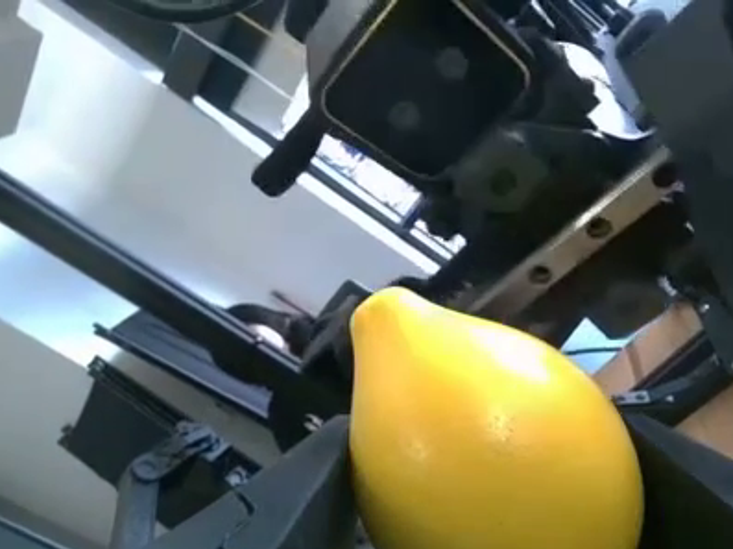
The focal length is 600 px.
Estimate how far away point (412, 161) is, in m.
0.167
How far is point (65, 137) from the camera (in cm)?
336.6
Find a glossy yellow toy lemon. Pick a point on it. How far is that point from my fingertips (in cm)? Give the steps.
Where the fingertips would meet: at (498, 433), depth: about 10.9 cm
Glossy yellow toy lemon: at (492, 450), depth: about 8.0 cm
Forward = object depth - fingertip depth = 8.0 - 10.9 = -2.9 cm
Right of the fingertips: about -0.4 cm
Down from the fingertips: about -0.3 cm
Total distance = sqrt(forward^2 + right^2 + down^2) = sqrt((-2.9)^2 + (-0.4)^2 + (-0.3)^2) = 2.9 cm
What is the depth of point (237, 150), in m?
3.389
